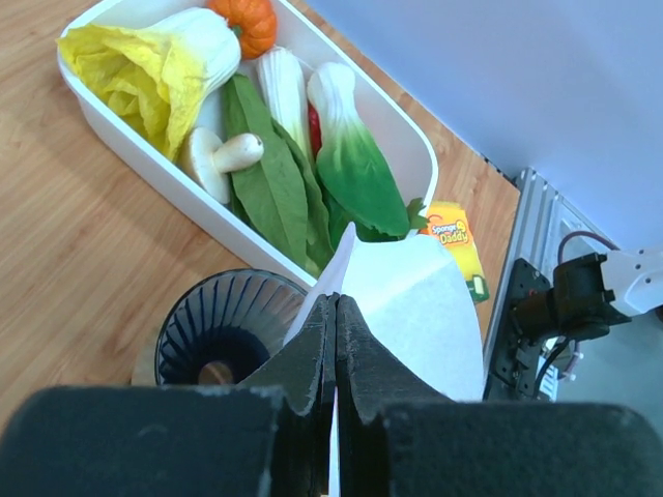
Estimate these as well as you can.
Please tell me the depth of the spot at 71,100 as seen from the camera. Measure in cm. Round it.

Maybe 43 centimetres.

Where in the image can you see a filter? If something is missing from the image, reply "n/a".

415,311

